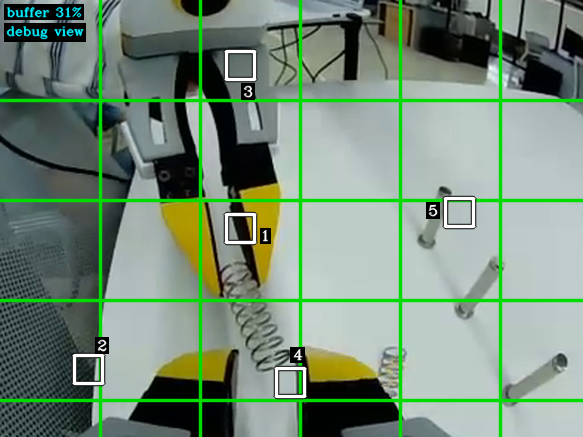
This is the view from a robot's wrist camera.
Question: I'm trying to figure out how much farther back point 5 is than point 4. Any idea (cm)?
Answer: Approximately 11.8 cm.

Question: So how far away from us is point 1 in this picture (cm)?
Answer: Approximately 15.1 cm.

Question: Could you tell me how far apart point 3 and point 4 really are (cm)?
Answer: Approximately 18.8 cm.

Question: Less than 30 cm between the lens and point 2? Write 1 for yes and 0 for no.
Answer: 1

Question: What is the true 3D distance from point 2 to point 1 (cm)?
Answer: Approximately 18.9 cm.

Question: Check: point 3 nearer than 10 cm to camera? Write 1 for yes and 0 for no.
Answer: 0

